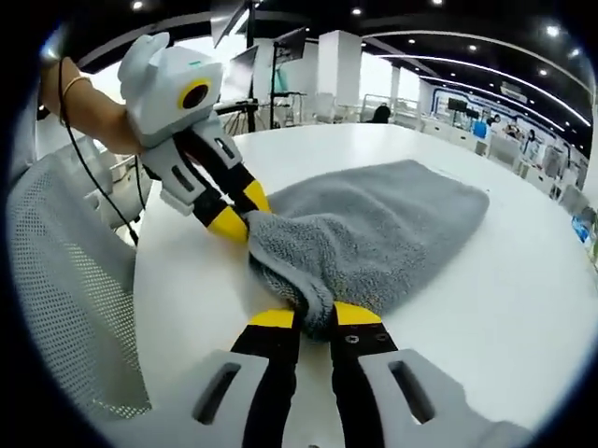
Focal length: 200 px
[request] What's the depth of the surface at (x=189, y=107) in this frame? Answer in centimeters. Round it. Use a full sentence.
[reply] Seen from the camera, the surface at (x=189, y=107) lies at a depth of 10 cm.
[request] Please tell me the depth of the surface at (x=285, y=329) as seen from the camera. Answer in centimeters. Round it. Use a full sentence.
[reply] From the look of it, the surface at (x=285, y=329) is 8 cm from the camera.
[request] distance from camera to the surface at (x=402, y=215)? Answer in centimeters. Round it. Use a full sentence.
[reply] The image puts the surface at (x=402, y=215) at a depth of 19 cm.
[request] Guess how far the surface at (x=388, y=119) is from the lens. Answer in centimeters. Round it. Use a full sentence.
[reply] In camera coordinates, the surface at (x=388, y=119) has a depth of 231 cm.
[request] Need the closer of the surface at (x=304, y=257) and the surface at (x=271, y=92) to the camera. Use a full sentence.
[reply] When the surface at (x=304, y=257) and the surface at (x=271, y=92) are compared by distance to the camera, the closer is the surface at (x=304, y=257).
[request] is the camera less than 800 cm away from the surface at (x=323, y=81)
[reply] yes
